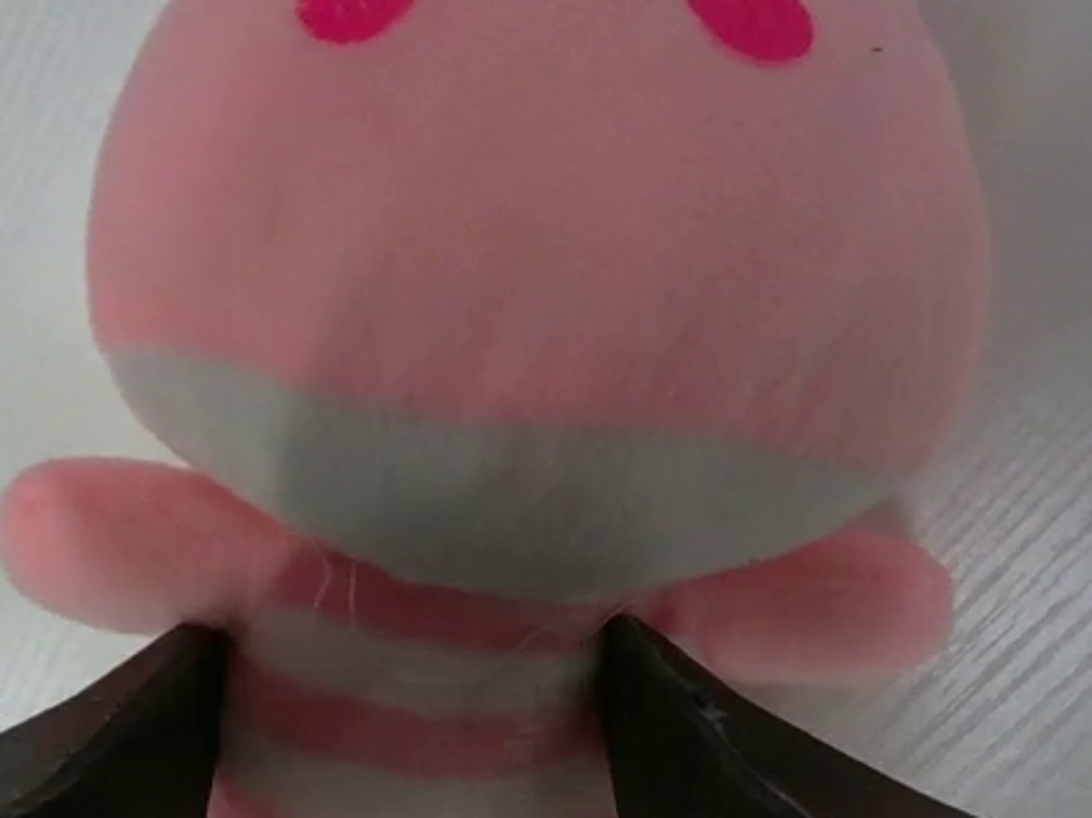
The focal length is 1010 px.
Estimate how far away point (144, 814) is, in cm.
10.4
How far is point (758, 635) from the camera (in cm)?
14.1
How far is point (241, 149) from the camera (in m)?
0.111
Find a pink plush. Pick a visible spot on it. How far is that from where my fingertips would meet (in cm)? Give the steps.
Where the fingertips would meet: at (411, 635), depth ≈ 14.9 cm
Pink plush: at (543, 236), depth ≈ 10.5 cm
Forward = object depth - fingertip depth = 10.5 - 14.9 = -4.4 cm
Right of the fingertips ≈ 1.5 cm
Down from the fingertips ≈ -4.8 cm
Total distance = sqrt(forward^2 + right^2 + down^2) = sqrt((-4.4)^2 + 1.5^2 + (-4.8)^2) = 6.7 cm
